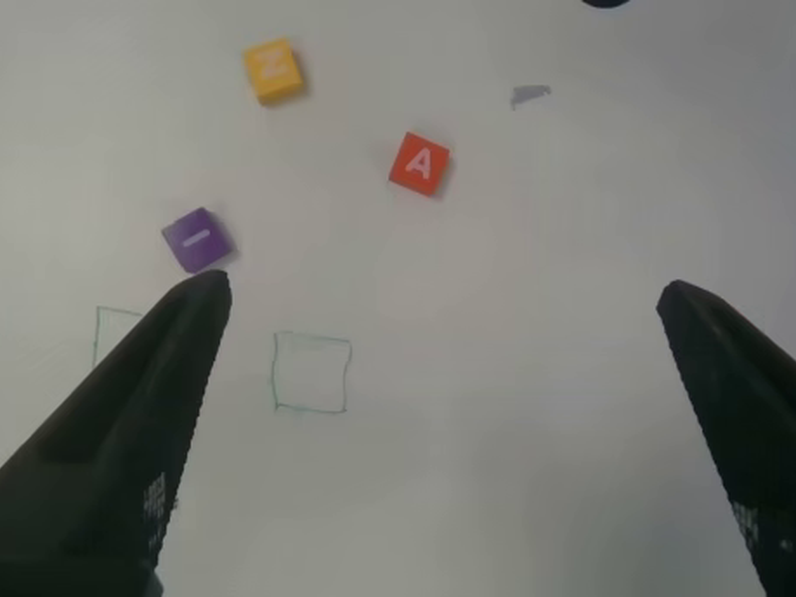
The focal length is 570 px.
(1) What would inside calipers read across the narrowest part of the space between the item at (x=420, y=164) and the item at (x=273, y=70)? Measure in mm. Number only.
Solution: 70
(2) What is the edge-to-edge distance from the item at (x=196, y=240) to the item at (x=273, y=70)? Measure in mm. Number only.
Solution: 77
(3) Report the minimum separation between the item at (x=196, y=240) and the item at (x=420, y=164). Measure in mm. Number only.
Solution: 108
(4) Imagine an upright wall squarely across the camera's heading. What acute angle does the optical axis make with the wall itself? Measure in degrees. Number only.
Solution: 5
